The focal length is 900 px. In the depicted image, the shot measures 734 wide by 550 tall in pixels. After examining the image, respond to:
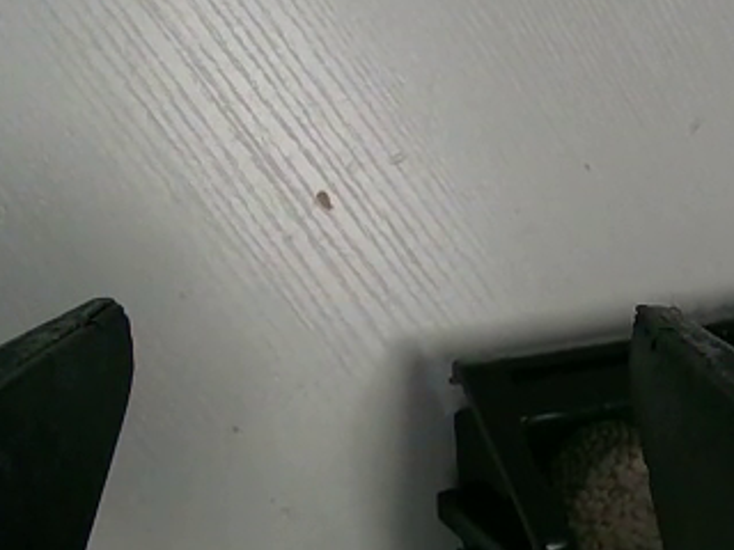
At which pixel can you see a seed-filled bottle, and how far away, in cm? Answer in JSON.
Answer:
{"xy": [611, 505], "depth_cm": 29.1}

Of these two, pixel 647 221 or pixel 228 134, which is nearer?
pixel 228 134

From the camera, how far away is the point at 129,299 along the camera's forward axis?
0.279 metres

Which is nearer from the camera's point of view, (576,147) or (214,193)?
(214,193)

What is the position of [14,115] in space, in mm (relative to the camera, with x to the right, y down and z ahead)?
(-101, -46, 261)

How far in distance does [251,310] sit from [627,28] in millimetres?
173

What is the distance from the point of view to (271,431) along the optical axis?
0.301 meters

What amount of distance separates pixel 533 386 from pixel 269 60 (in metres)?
0.134

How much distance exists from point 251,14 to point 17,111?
0.247ft

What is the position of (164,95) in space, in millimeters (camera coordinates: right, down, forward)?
(-62, -55, 274)

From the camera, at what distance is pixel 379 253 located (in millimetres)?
305

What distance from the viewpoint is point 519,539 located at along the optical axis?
27.1 cm

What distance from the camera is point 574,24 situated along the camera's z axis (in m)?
0.319

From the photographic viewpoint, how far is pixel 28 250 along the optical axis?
268mm

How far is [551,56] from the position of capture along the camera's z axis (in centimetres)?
31.7

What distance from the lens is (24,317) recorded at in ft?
0.886

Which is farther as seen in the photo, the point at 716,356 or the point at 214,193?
the point at 214,193

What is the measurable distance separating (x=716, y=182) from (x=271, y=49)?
0.185m
